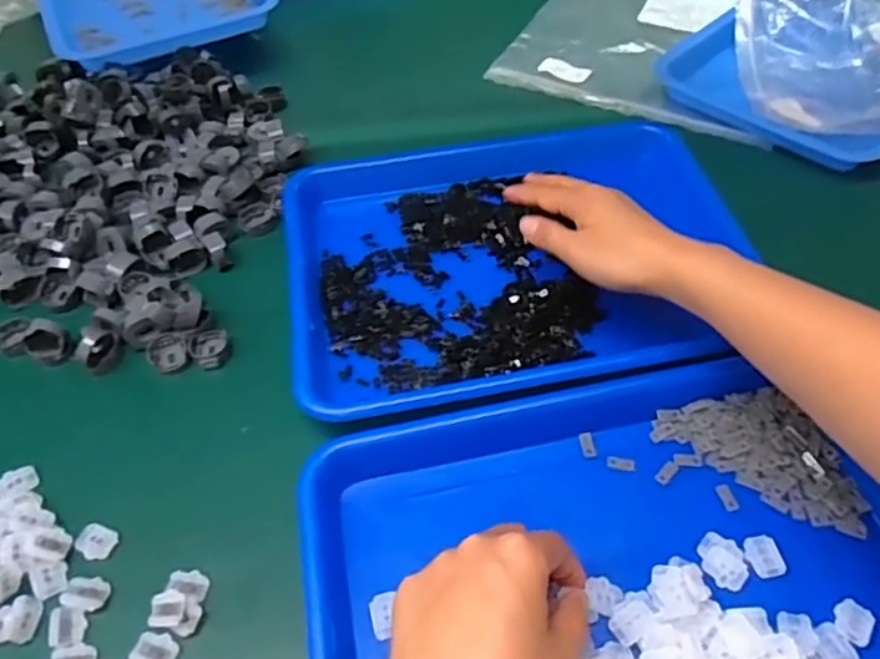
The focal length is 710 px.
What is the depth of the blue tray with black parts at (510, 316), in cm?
53.7
